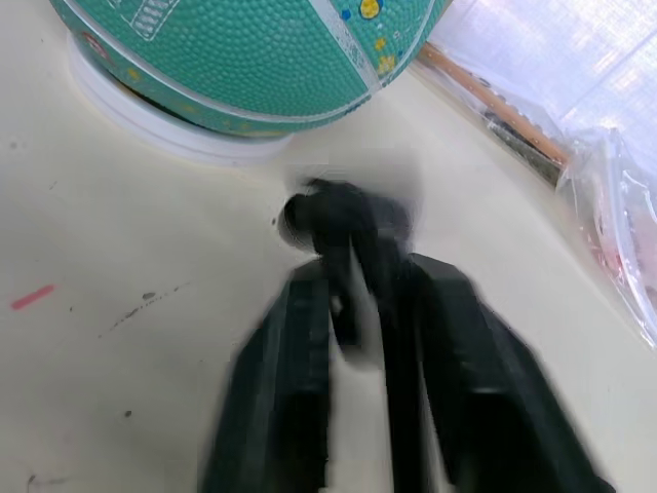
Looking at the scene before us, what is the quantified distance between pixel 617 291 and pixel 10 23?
1.669 ft

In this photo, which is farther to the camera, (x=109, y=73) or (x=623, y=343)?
(x=623, y=343)

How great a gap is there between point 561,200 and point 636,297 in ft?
0.417

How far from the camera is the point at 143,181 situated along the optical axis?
0.565 ft

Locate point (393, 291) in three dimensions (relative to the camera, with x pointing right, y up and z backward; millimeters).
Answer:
(14, -10, -82)

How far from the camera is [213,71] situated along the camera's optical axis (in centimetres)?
13.8

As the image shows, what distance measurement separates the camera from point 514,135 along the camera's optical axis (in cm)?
50.5

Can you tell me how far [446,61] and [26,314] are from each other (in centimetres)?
53.5

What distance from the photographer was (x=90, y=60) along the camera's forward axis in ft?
0.564

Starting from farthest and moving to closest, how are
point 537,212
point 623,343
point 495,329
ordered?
1. point 537,212
2. point 623,343
3. point 495,329

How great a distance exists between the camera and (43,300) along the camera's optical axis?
0.119m

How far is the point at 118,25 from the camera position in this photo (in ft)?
0.420

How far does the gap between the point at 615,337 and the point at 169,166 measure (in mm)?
381

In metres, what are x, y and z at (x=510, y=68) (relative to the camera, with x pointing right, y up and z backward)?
(0.247, 0.234, -0.527)

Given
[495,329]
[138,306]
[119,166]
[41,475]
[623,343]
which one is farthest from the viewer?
[623,343]

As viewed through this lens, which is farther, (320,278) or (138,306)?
(138,306)

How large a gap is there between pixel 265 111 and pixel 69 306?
0.319 feet

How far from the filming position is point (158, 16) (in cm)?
12.3

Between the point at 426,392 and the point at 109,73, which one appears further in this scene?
the point at 109,73

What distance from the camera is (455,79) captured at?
52.4 cm

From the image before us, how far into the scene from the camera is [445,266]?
0.273 feet

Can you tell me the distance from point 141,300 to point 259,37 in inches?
3.78

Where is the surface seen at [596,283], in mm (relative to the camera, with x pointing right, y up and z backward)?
(263, -40, -381)
